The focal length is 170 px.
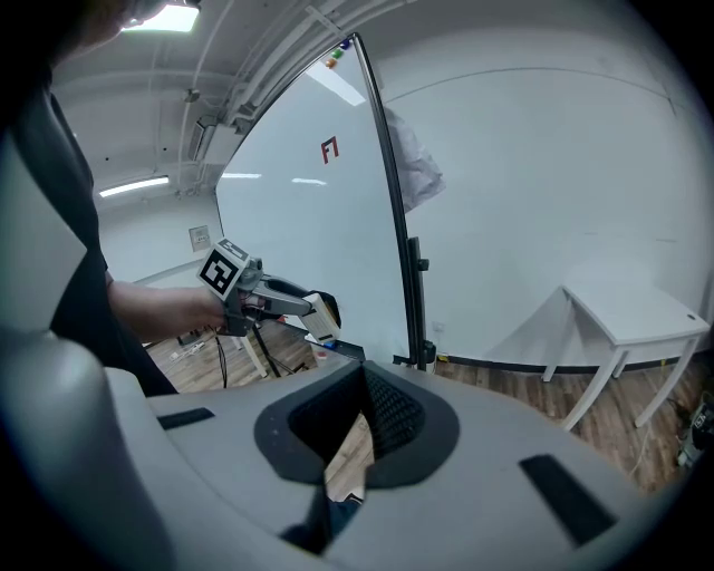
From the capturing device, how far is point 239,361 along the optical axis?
190.8 cm

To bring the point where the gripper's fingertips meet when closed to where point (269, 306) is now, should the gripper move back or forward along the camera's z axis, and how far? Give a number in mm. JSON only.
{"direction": "forward", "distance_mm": 148}

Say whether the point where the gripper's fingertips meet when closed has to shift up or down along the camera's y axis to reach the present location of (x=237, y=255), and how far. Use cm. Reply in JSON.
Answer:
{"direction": "up", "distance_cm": 9.7}

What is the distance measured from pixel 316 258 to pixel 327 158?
0.908ft

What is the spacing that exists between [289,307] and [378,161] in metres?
0.334

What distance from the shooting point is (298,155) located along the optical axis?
0.405 m

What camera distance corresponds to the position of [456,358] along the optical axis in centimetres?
131.4

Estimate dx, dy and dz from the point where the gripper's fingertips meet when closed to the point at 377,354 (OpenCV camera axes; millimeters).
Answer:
(57, 143, 340)

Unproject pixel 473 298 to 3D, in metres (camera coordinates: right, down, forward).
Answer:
(0.832, 0.108, 1.095)

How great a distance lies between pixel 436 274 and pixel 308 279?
3.237ft

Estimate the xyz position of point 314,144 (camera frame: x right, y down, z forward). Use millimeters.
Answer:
(-122, -371, 365)

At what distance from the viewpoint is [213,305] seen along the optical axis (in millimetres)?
224

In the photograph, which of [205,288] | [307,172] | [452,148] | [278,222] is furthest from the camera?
[452,148]

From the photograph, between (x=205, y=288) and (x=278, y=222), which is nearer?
(x=205, y=288)

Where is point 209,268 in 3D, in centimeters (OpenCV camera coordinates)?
(-22.7, -2.3, 20.4)

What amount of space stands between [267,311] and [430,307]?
129.4 centimetres

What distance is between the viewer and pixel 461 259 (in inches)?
41.77

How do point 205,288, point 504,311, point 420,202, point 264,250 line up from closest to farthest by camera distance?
1. point 205,288
2. point 420,202
3. point 264,250
4. point 504,311

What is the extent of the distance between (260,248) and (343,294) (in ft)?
1.616

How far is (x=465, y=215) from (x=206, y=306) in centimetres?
128.4

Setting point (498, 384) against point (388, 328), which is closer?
point (388, 328)

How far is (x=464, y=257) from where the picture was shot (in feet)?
3.418

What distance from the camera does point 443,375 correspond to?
1.269m

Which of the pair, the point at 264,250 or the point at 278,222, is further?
the point at 264,250

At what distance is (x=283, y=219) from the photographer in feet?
1.736

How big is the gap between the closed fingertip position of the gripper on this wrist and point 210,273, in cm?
25.0

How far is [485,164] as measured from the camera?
2.502 feet
